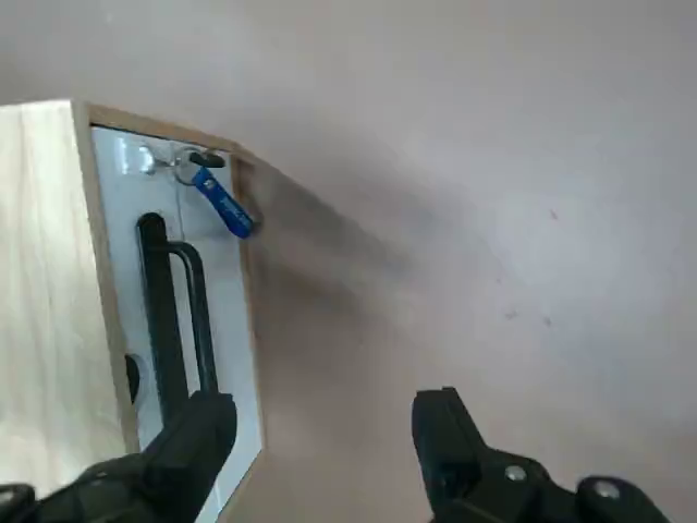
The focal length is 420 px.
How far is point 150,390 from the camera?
0.921 feet

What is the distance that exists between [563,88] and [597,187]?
0.093 m

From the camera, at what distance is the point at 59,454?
0.864ft

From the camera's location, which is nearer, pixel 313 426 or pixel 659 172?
pixel 659 172

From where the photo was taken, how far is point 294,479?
0.485 metres

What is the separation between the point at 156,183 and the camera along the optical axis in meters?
0.286

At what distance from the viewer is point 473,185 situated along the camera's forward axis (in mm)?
396

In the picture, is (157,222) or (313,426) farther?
(313,426)

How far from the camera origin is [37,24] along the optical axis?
44.7cm

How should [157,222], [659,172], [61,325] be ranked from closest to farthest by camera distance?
[61,325] < [157,222] < [659,172]

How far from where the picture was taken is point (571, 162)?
1.240 ft

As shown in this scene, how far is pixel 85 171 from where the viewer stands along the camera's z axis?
23.4 centimetres

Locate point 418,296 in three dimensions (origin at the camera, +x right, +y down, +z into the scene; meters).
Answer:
(0.067, 0.031, 0.423)

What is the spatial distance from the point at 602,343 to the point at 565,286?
67mm

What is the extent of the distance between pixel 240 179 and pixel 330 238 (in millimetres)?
113

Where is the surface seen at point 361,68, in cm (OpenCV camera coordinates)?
(0.9, -18.7, 39.7)

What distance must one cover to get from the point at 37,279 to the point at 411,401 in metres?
0.344

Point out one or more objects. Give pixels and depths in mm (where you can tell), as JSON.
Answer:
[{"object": "black handle", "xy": [199, 312], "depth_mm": 291}, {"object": "blue tag", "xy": [223, 204], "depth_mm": 354}, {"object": "small metal ring", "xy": [184, 167]}, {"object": "clear hook", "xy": [145, 160]}, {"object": "wooden box", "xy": [49, 294], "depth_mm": 245}, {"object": "key", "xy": [206, 158], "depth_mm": 332}]
